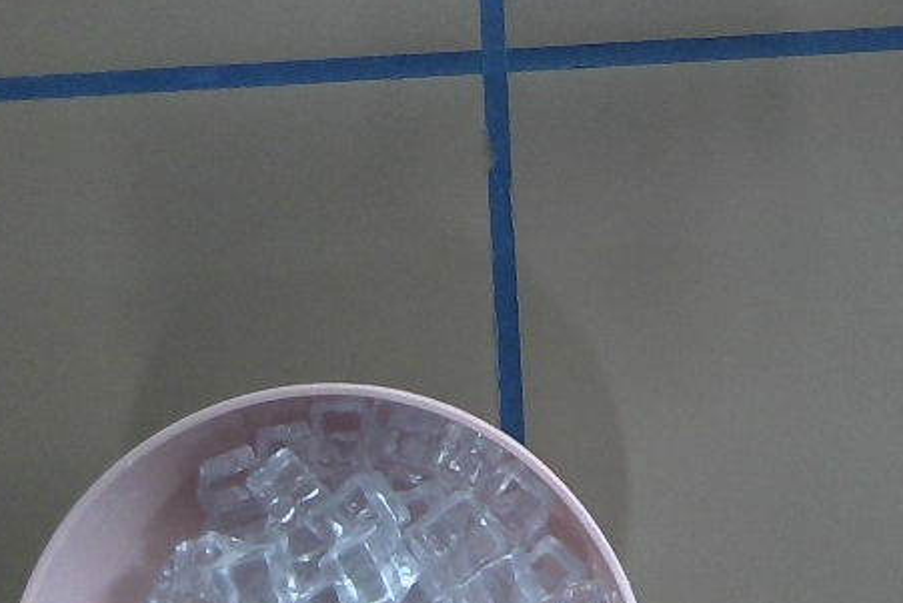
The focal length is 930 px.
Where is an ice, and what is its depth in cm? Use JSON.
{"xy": [255, 581], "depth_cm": 31.7}
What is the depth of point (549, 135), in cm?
39.1
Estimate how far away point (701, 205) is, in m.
0.390
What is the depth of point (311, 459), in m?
0.328
